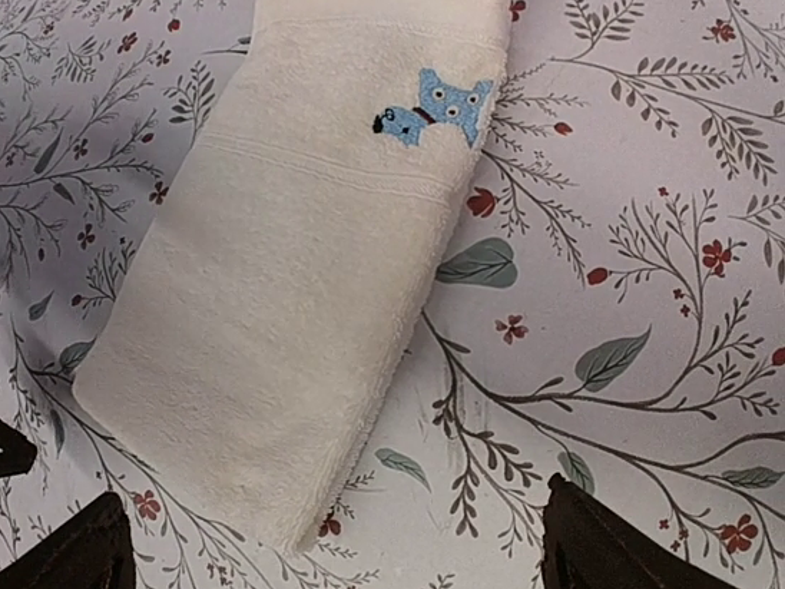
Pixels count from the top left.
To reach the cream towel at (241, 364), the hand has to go left.
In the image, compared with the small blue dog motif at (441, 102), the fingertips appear lower.
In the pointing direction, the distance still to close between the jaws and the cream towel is 9 centimetres.
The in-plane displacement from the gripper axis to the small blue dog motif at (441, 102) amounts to 4 centimetres right and 7 centimetres up.
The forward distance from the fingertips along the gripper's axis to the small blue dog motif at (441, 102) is 13 centimetres.
